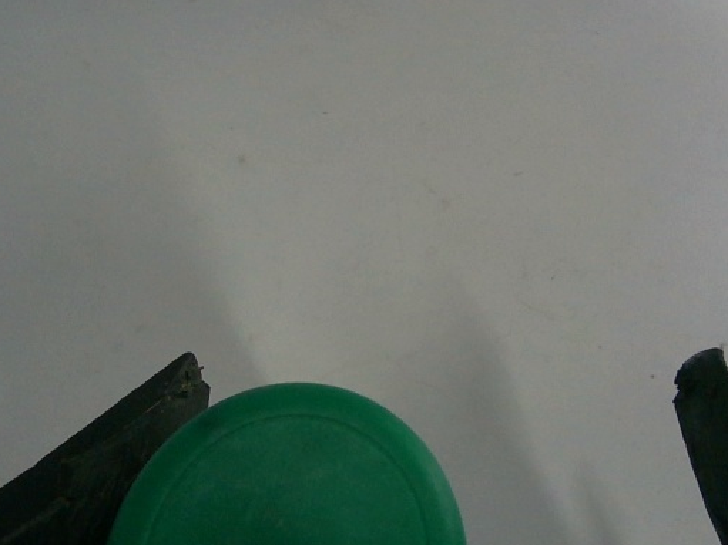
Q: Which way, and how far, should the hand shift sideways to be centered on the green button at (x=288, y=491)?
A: left by 20 mm
